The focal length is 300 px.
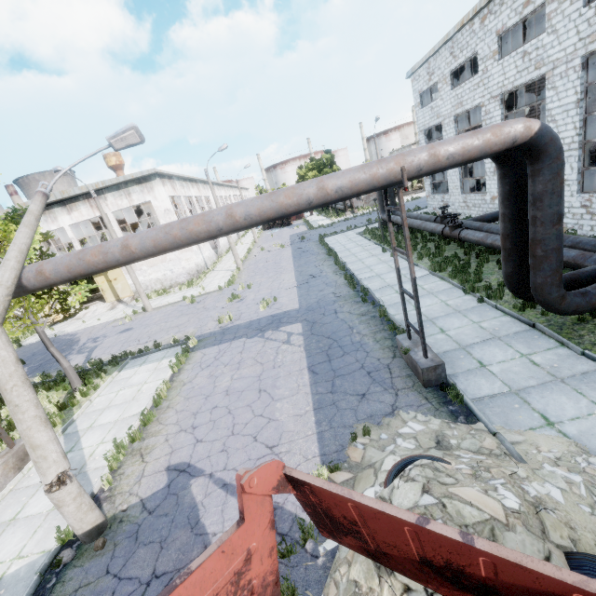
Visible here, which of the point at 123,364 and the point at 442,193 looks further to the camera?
the point at 442,193

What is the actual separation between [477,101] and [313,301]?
15.2m

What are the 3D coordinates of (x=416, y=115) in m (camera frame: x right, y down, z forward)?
(9.75, -15.03, 24.47)

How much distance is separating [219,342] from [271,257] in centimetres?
1691

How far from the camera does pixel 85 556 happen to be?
18.9 feet

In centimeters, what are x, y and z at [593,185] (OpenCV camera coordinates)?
(1470, -558, 1482)

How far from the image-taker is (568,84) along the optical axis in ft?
39.5

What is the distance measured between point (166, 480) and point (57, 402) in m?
7.65

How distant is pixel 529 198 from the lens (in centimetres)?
639

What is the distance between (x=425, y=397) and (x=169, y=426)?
7.17 m

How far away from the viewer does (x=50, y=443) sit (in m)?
5.55

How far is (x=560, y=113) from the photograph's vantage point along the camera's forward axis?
12.7 meters

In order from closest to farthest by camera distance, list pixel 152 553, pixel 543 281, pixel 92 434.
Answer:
pixel 152 553
pixel 543 281
pixel 92 434

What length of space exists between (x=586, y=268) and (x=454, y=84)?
17390 millimetres

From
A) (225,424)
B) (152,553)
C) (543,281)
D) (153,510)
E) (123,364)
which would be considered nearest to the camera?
(152,553)

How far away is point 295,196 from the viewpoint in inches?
229

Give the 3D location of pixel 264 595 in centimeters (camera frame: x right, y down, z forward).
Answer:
(-30, 271, 271)

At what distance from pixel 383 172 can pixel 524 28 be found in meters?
23.5

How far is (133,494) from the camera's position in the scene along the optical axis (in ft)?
22.3

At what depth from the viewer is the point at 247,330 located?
1394 cm

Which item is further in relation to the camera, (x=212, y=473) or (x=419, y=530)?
(x=212, y=473)

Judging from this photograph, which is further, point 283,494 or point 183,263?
point 183,263

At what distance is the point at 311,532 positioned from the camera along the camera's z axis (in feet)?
16.2
